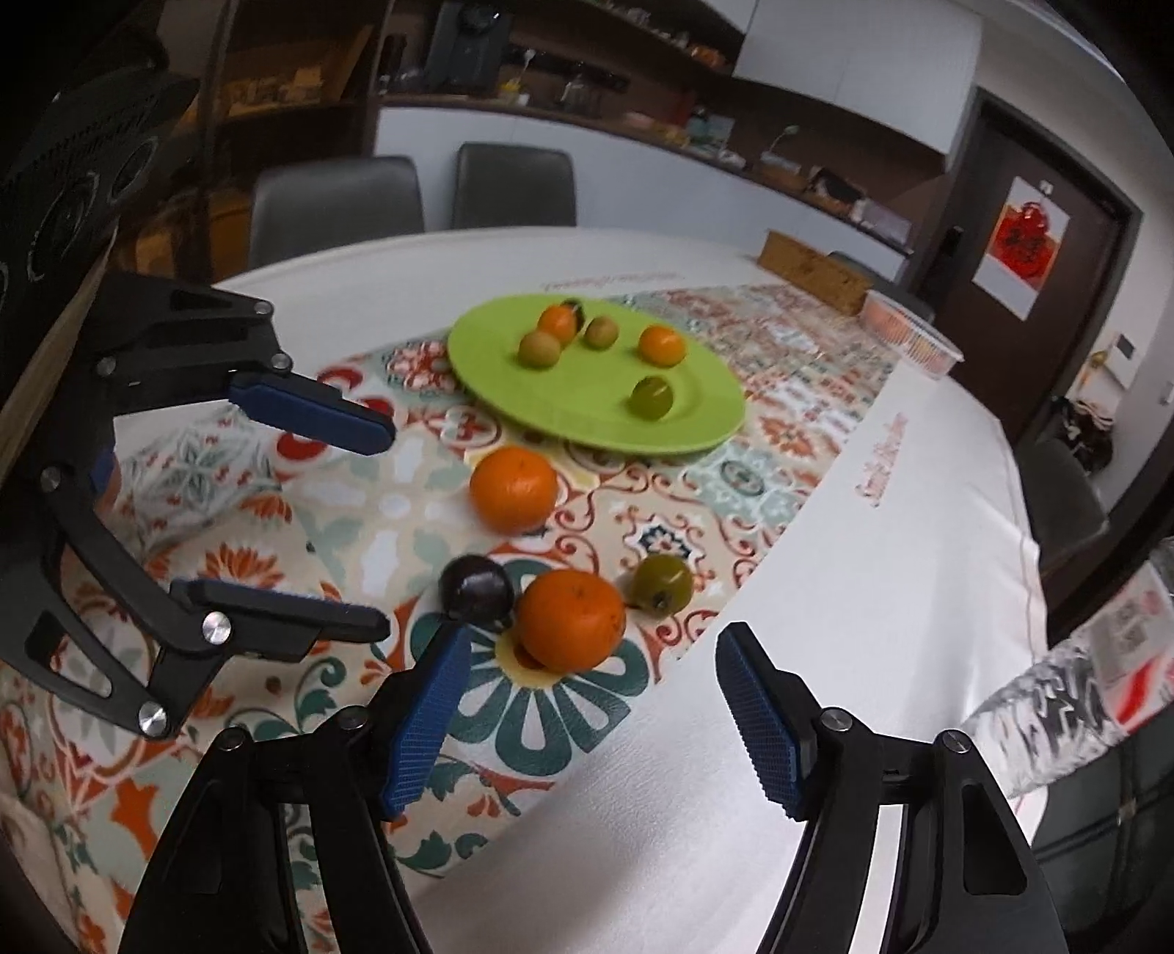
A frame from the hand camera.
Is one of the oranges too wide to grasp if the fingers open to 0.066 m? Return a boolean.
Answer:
False
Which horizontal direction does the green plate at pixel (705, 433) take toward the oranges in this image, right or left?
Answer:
Left
